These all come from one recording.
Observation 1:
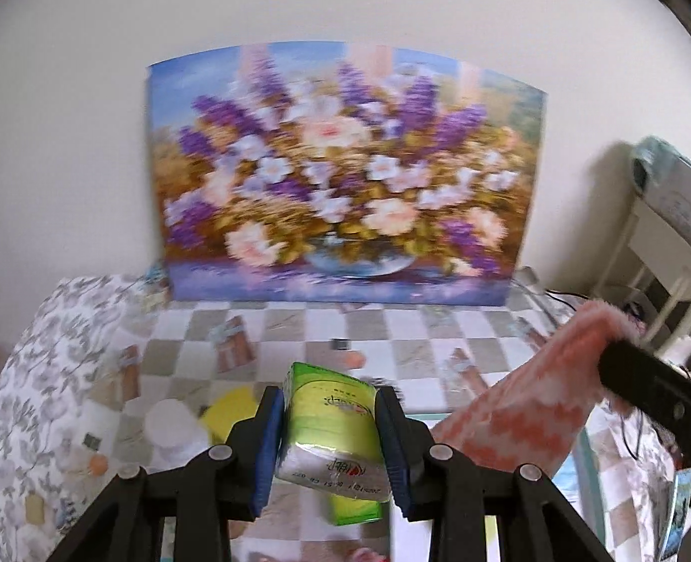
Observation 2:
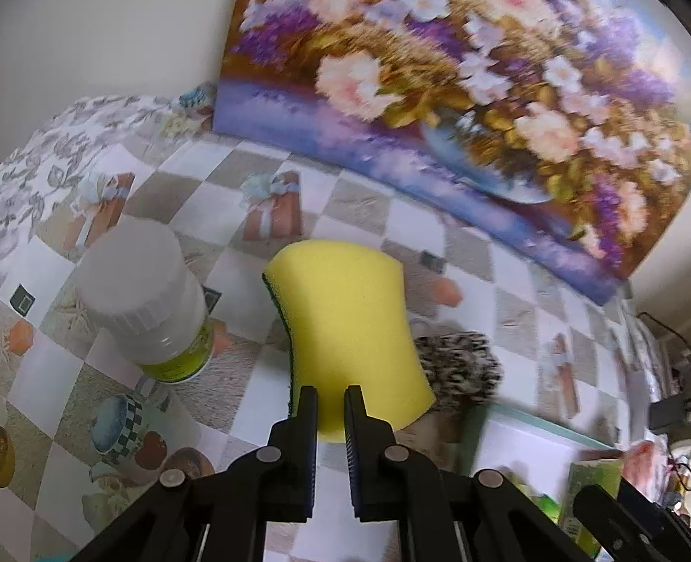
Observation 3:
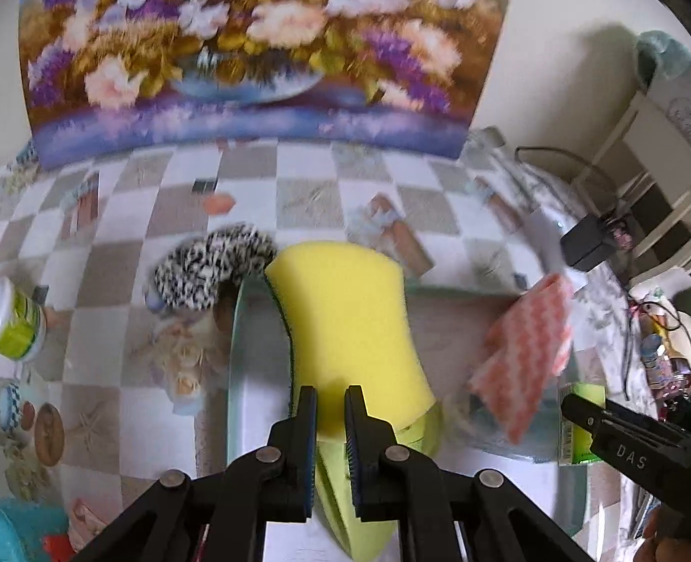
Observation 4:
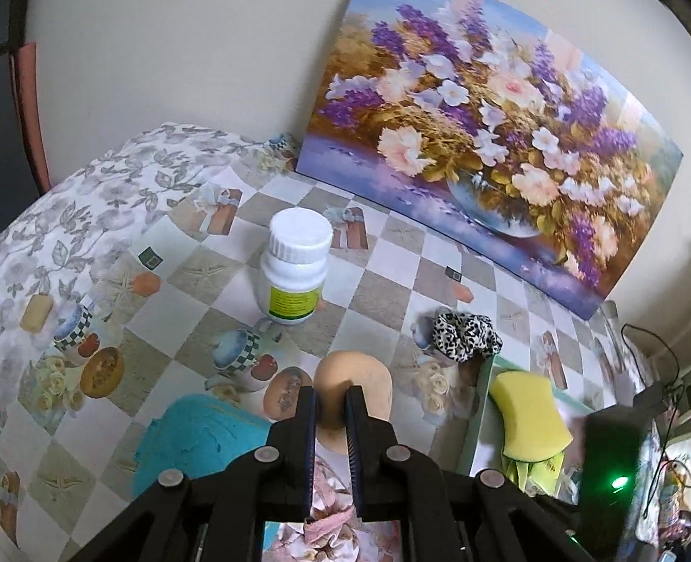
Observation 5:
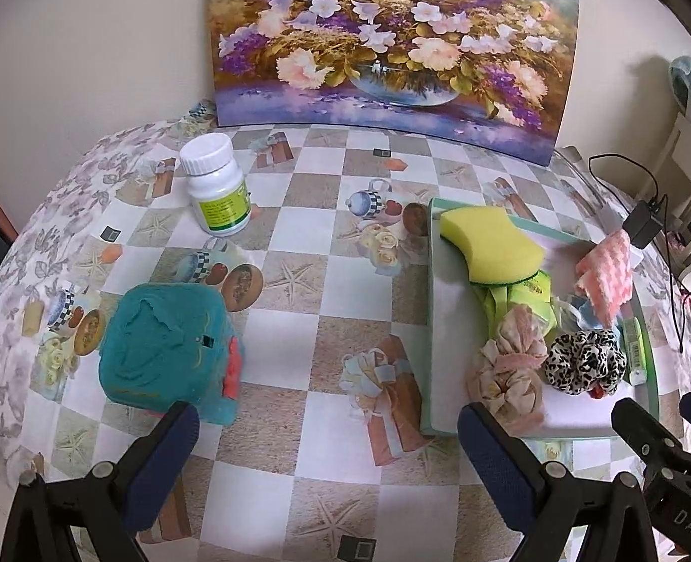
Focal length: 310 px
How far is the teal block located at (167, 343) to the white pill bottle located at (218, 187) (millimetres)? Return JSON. {"value_mm": 166}
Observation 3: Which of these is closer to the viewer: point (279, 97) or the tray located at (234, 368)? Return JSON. {"value": "tray located at (234, 368)"}
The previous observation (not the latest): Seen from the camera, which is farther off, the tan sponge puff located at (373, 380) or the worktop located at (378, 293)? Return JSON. {"value": "worktop"}
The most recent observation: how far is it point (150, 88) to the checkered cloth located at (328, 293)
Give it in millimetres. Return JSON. {"value_mm": 609}
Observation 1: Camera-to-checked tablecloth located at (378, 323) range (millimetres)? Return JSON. {"value_mm": 463}
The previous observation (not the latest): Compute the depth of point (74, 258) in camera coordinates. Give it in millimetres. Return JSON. {"value_mm": 270}
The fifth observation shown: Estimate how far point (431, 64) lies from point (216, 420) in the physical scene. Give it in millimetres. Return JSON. {"value_mm": 521}
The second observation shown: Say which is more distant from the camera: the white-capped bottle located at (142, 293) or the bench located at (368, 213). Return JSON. {"value": "bench"}
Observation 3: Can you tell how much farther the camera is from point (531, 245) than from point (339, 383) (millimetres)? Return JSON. {"value_mm": 215}
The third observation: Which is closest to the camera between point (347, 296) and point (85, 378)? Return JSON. {"value": "point (347, 296)"}
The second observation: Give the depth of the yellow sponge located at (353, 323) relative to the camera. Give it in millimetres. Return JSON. {"value_mm": 130}
